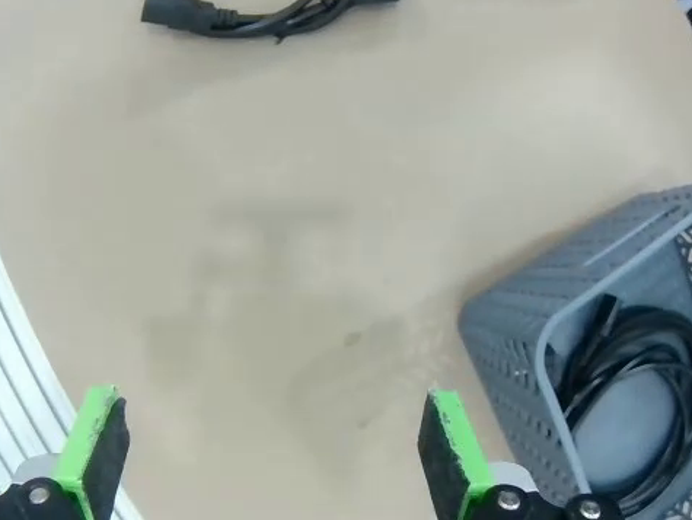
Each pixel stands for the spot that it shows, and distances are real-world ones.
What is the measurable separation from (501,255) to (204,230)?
0.199m

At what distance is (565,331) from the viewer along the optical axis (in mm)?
363

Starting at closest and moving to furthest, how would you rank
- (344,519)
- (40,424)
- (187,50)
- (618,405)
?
(187,50), (344,519), (618,405), (40,424)

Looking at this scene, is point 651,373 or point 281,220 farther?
point 651,373

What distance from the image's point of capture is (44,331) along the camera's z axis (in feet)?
1.014

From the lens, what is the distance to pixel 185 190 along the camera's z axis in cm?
32.1

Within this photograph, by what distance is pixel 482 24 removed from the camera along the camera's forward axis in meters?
0.349

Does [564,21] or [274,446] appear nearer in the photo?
[274,446]

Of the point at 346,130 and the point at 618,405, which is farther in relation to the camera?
the point at 618,405

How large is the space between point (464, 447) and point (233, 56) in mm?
294

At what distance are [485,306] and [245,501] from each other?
0.207m

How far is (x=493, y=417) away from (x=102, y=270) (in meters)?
0.284

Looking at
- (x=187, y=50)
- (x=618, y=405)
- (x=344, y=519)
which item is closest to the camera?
(x=187, y=50)

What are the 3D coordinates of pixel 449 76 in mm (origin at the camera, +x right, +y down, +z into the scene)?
(71, -126, 346)

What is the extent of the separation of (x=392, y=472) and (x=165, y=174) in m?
0.251

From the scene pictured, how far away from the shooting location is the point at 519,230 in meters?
0.358

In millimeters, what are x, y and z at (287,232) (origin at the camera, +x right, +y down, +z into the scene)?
(-37, -17, 332)

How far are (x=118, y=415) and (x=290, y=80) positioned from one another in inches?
10.24

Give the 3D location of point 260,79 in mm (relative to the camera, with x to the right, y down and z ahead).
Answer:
(-55, -117, 326)

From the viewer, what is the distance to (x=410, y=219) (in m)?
0.345

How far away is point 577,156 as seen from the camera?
1.195 feet

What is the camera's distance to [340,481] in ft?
1.125

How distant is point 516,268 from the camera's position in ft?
1.177
